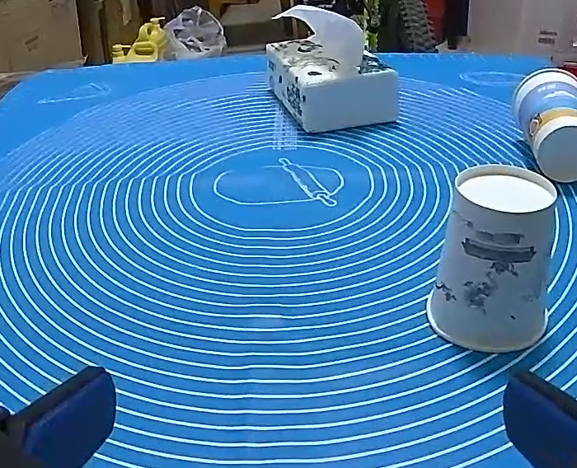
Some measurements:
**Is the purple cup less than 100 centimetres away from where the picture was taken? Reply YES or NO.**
Not in this picture.

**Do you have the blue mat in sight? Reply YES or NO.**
YES.

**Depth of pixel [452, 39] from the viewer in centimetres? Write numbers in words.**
Two hundred twenty-five centimetres.

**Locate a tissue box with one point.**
[334, 86]

